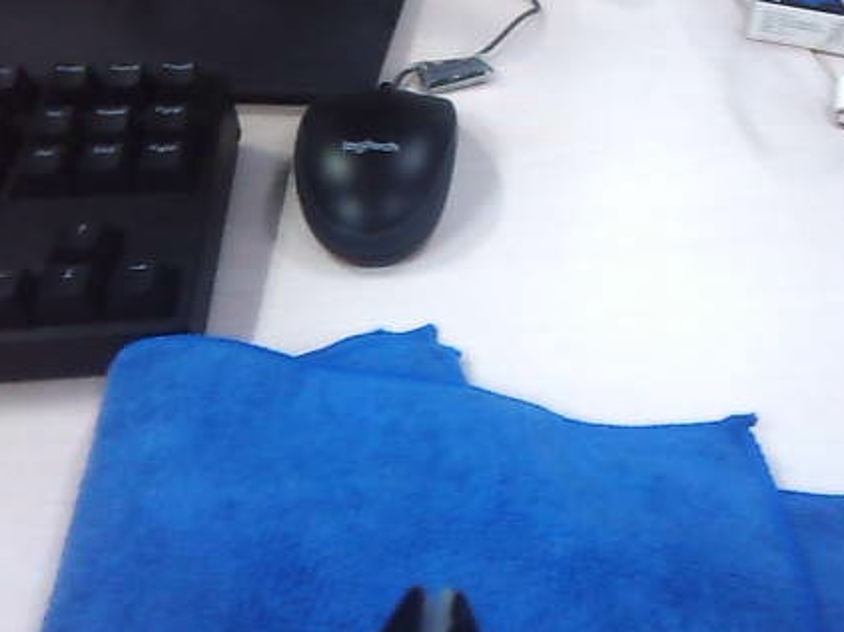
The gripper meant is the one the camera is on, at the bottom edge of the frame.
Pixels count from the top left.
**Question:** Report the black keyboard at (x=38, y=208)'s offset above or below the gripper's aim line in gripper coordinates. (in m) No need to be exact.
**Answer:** 0.06 metres down

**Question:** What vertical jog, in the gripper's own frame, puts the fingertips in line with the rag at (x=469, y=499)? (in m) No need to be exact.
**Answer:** 0.08 metres down

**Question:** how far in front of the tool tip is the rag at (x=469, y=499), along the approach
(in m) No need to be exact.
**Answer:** 0.10 metres

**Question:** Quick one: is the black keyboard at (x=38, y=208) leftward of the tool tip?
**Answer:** Yep

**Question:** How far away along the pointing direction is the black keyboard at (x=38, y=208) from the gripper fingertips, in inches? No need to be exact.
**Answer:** 8 inches

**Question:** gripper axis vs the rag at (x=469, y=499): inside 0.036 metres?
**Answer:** Nope

